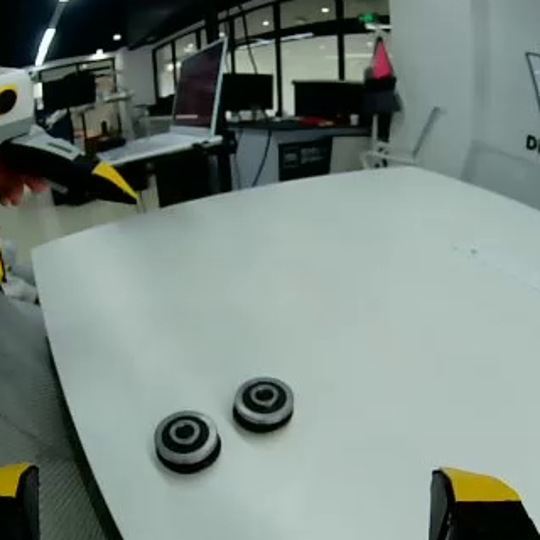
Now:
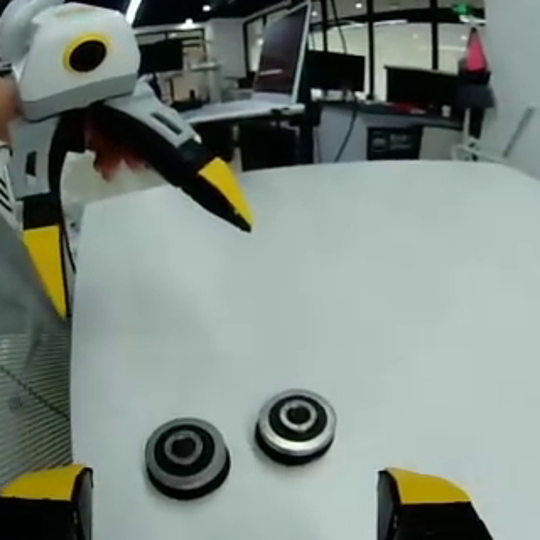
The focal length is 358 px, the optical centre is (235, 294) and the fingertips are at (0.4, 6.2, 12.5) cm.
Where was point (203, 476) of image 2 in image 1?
[203, 451]
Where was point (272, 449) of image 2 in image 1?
[249, 422]
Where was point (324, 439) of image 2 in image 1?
[287, 410]
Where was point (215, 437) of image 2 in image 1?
[207, 422]
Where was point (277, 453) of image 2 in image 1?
[253, 424]
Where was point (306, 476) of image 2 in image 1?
[279, 441]
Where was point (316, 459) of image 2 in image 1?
[283, 426]
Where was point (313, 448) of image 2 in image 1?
[280, 417]
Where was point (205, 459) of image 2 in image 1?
[202, 439]
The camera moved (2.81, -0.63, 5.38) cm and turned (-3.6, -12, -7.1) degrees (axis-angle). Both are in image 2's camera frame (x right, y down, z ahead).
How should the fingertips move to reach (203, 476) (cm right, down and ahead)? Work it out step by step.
In image 1: (203, 451)
Lens distortion: noticeable, but triangulation still works here
With the camera's turn undone = (203, 451) rotated by (3.6, 12, 7.1) degrees = (261, 424)
Parallax in x = 261 - 203 = 58 px
Pixels from centre = 261 - 235 = 26 px
Depth = (focal length × move right - pixels from centre × move ahead) / parallax = (358 × 2.81 - 26 × 5.38) / 58 = (1005.98 - 139.88) / 58 = 866.1 / 58 = 14.9 cm
Right of the camera ≈ -1.5 cm
Down from the camera ≈ 8.3 cm
Offset = (right, down, depth) - fingertips = (-1.5, 8.3, 14.9) - (0.4, 6.2, 12.5) = (-1.9, 2.1, 2.4) cm
Between the fingers? no
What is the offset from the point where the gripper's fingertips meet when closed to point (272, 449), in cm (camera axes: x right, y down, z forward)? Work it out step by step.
In image 1: (249, 422)
Lens distortion: too large to triangulate
Depth by eye ≈ 17.2 cm
Right of the camera ≈ 1.9 cm
Down from the camera ≈ 8.0 cm
Offset = (right, down, depth) - fingertips = (1.9, 8.0, 17.2) - (0.4, 6.2, 12.5) = (1.5, 1.8, 4.7) cm
Between the fingers? no
